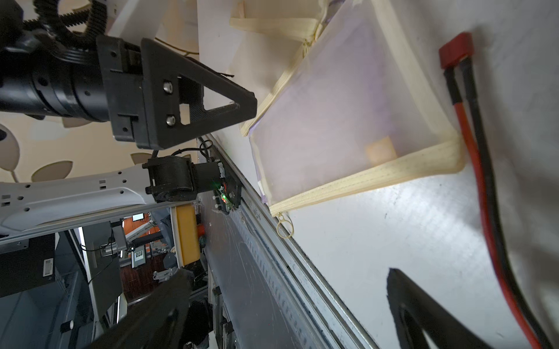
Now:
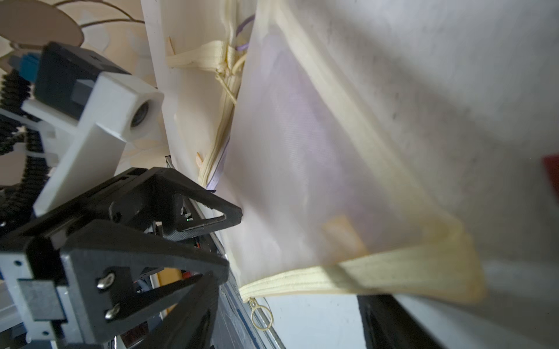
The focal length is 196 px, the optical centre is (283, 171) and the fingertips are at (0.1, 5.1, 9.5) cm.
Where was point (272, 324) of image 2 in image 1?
[291, 235]
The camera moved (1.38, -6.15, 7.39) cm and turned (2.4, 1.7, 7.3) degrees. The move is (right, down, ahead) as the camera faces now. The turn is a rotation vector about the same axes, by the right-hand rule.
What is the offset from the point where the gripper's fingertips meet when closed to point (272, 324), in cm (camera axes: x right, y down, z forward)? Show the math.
In image 1: (291, 235)
Lens distortion: small
Without the rotation = (291, 235) rotated by (-2.4, -1.7, -7.3) degrees = (294, 243)
Disparity in y = 243 − 324 = -81 px
Pixels from centre = 243 − 171 = 72 px
Depth = (focal length × move down − pixels from centre × move ahead) / disparity = (196 × (-6.15) − 72 × 7.39) / (-81) = (-1205.4 − 532.08) / (-81) = -1737.48 / (-81) = 21.5 cm
Right of the camera ≈ -1.3 cm
Down from the camera ≈ 15.7 cm
From the fingertips = (right, down, depth) − fingertips = (-1.3, 15.7, 21.5) − (0.1, 5.1, 9.5) = (-1.4, 10.6, 12.0) cm
Would the fingertips close on that exact spot? no
